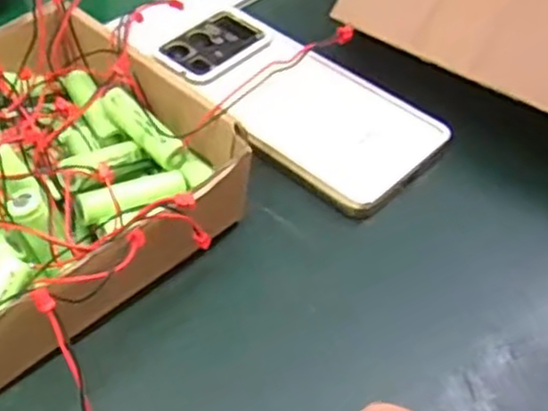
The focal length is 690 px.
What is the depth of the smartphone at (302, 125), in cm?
37.2
